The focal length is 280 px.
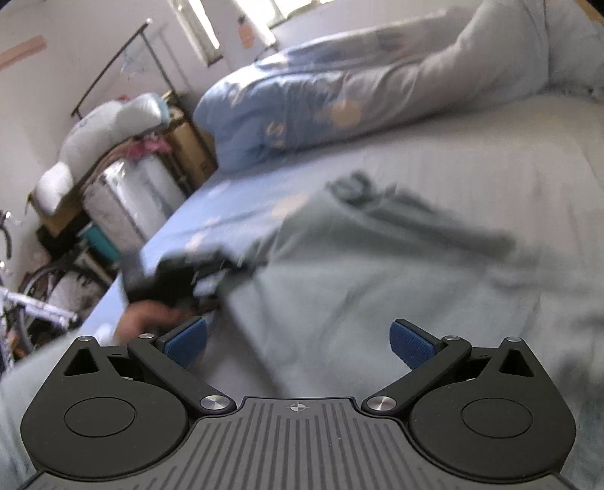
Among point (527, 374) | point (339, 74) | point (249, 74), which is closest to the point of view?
point (527, 374)

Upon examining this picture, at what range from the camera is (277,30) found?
1002 mm

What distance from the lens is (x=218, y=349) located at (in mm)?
330

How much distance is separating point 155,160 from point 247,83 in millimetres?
617

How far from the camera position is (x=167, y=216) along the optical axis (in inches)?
46.37

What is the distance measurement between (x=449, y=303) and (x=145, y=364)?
0.262 metres

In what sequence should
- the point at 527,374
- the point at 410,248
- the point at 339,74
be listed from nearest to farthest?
the point at 527,374 → the point at 410,248 → the point at 339,74

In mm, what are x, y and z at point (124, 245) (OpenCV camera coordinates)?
(-816, -34, 1162)

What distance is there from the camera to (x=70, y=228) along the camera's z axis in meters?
1.150

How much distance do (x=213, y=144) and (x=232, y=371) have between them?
136.4 centimetres

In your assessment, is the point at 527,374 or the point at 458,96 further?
the point at 458,96

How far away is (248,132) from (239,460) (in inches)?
34.96

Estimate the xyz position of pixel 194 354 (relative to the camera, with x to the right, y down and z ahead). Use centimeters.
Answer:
(-4.2, 4.1, 10.5)

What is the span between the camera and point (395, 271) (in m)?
0.305

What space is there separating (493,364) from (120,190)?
1.238m

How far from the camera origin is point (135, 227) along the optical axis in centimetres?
104.8

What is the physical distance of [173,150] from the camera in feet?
4.127

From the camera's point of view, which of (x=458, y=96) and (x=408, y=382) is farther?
(x=458, y=96)

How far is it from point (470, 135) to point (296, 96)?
452 millimetres

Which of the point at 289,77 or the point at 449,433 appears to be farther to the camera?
the point at 289,77

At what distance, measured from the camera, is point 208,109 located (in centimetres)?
89.7

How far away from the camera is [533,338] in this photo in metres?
0.175

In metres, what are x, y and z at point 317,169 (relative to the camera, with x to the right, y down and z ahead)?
(0.044, -0.192, 0.633)
